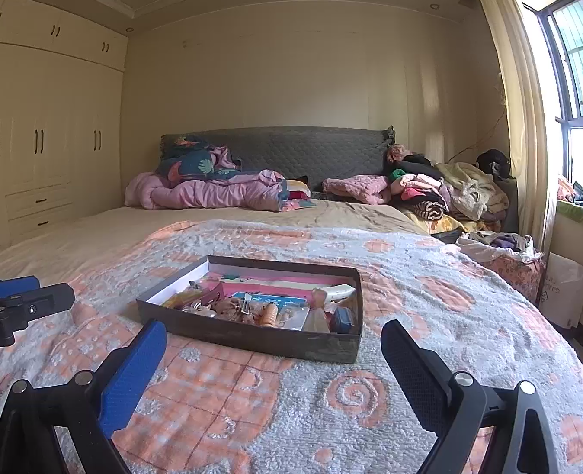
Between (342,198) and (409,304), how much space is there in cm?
152.9

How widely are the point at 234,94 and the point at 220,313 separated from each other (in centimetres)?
250.7

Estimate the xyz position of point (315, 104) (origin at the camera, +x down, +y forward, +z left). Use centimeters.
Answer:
(-122.2, 223.8, -23.2)

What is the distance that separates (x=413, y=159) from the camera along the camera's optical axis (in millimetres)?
1897

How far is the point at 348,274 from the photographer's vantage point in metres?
0.476

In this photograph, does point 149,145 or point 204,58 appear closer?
point 204,58

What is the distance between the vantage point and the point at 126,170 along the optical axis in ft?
8.454

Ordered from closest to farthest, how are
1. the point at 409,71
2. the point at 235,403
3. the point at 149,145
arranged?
the point at 235,403
the point at 409,71
the point at 149,145

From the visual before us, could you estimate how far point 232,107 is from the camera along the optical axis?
2319mm

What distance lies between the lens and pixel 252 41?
84.01 inches

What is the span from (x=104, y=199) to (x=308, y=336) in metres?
2.994

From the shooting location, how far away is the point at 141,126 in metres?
2.444

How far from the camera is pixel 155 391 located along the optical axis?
211 millimetres

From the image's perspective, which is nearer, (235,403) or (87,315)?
(235,403)

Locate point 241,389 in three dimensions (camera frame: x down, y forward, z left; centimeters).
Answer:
(15.4, 23.4, 4.9)

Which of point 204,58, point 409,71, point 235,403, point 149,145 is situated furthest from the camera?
point 149,145

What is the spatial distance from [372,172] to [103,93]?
2927mm

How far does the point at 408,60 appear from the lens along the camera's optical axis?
6.574 ft

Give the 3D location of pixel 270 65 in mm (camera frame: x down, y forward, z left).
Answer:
(-1668, 2186, 169)

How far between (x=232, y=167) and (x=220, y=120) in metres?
1.002

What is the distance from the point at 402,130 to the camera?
219.1 cm

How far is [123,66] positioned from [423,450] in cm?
374.8

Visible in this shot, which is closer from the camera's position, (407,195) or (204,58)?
(407,195)
